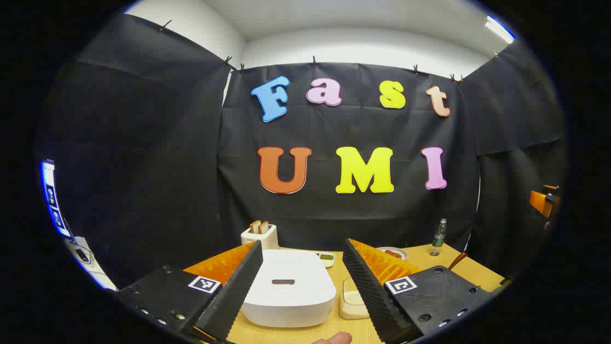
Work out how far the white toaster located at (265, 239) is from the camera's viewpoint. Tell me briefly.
Around 0.667 m.
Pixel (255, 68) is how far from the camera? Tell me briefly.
I'd say 1.051 m.
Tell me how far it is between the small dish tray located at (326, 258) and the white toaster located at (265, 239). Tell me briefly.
Looks like 0.318 m.
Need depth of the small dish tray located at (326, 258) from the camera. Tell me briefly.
Around 0.745 m.
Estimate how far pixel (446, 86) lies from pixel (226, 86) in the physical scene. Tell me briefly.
It comes to 1.684 m.
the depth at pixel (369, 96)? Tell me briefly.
I'd estimate 0.978 m.
